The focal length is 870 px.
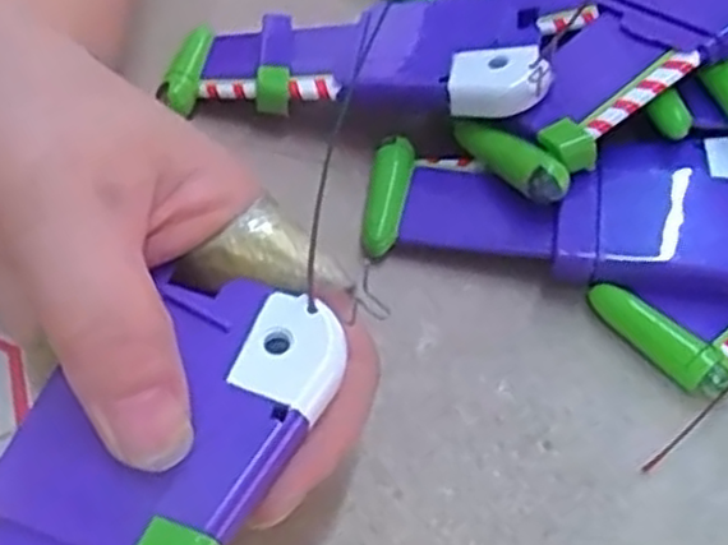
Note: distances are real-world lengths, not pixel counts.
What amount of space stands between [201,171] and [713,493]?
14.2cm

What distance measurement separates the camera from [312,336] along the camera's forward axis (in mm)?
179

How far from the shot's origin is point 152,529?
153 mm

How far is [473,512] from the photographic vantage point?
0.659 ft

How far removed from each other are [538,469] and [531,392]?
0.076 feet

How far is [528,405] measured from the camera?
223 mm

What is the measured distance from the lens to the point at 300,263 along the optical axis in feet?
0.604

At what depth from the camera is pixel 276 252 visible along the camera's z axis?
184mm

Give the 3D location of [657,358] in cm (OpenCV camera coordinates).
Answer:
(7.7, 2.3, 23.1)

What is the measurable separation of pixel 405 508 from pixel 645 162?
124mm

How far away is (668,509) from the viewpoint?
205 millimetres

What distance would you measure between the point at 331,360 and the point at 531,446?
0.066m

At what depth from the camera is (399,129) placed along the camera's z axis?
27.2 centimetres

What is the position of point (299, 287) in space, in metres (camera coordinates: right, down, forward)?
(-0.014, 0.004, 0.183)

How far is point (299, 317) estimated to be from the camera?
0.181 meters

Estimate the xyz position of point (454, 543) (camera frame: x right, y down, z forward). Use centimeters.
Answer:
(2.1, 6.3, 19.6)
